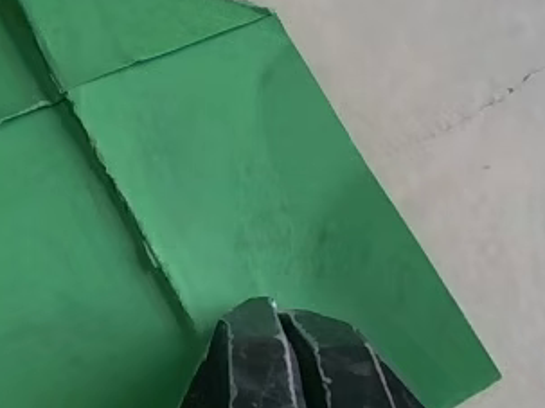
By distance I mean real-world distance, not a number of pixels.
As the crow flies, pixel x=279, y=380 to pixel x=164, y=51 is 75 mm.
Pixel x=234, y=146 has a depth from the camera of 120 mm.
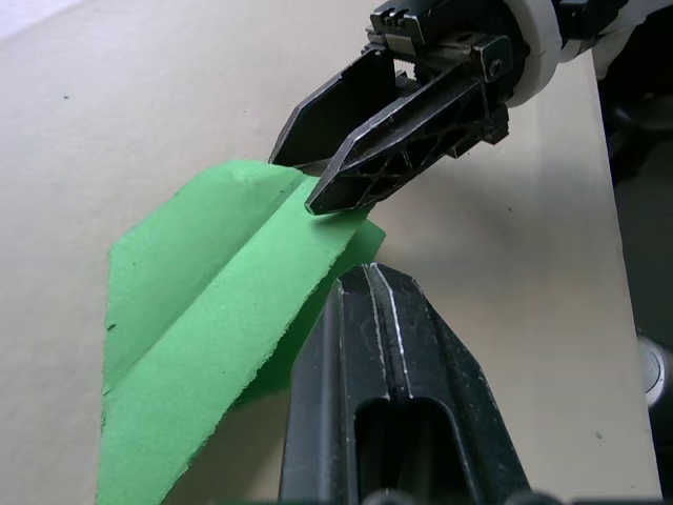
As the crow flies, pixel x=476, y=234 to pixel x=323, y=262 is 102 mm.
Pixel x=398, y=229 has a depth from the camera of 190 mm.
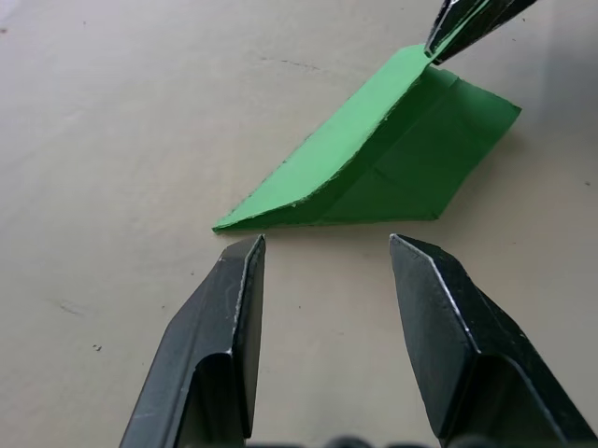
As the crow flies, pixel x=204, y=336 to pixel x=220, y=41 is 190 mm.
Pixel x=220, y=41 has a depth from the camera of 205 mm.
